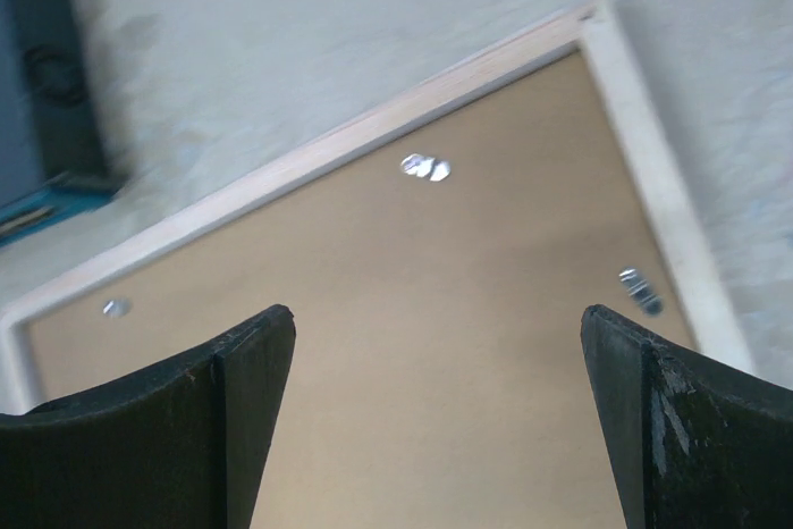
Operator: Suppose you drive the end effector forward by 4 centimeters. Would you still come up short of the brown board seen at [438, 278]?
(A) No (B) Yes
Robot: B
